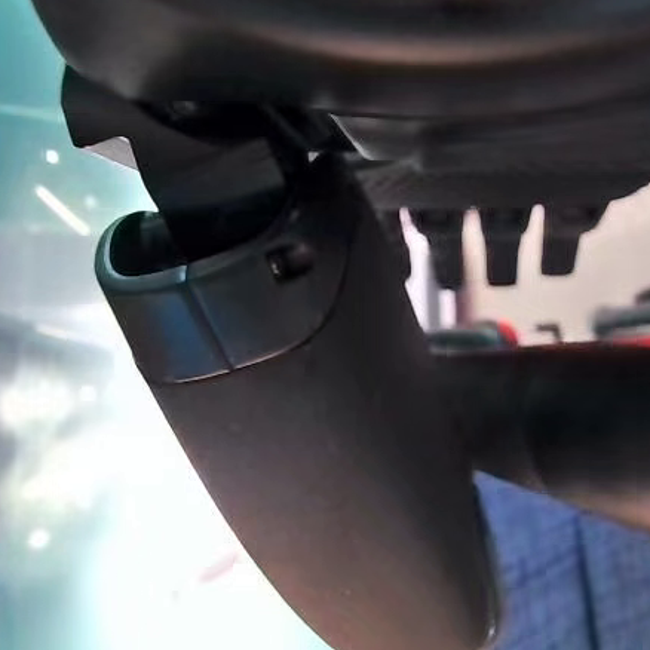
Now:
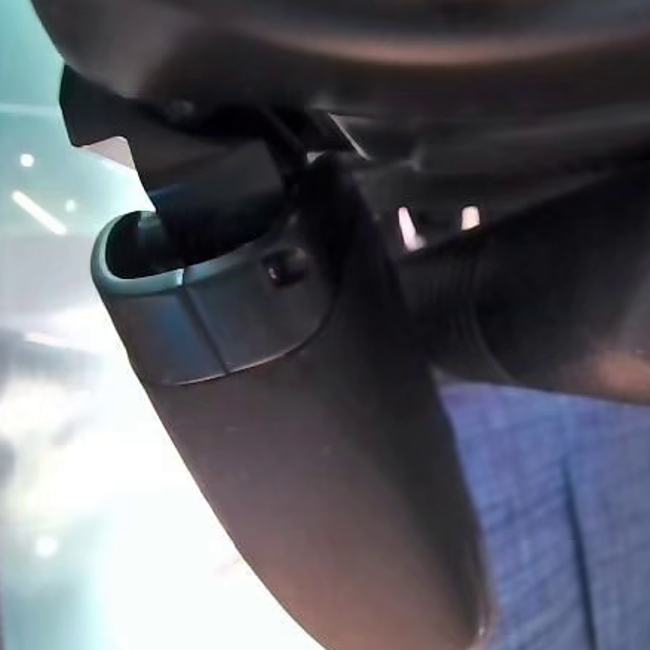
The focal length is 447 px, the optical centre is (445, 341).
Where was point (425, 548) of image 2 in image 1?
moved
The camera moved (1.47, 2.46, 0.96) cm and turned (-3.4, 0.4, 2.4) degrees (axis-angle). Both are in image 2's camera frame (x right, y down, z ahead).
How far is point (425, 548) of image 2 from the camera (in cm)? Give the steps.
Same point in image 1: it moved, so can't triangulate
Estimated depth ~ 8.3 cm
